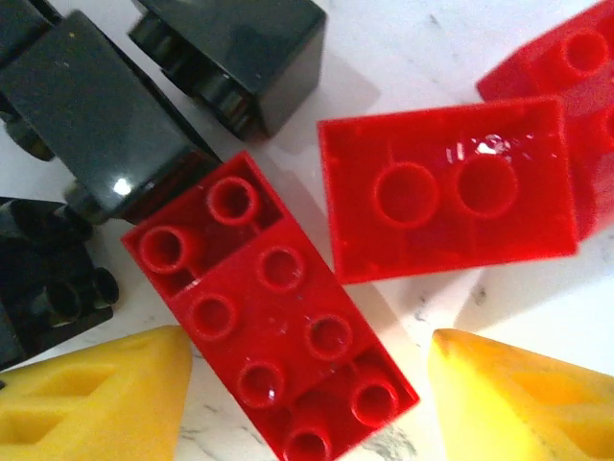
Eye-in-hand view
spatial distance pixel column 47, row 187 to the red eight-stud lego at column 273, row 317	7 cm
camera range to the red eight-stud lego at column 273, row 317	7 cm
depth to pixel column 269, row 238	7 cm
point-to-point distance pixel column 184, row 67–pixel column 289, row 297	5 cm
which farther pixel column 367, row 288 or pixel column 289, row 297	pixel column 367, row 288
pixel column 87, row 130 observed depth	6 cm
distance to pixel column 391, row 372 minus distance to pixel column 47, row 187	-2 cm
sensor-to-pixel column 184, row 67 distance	7 cm
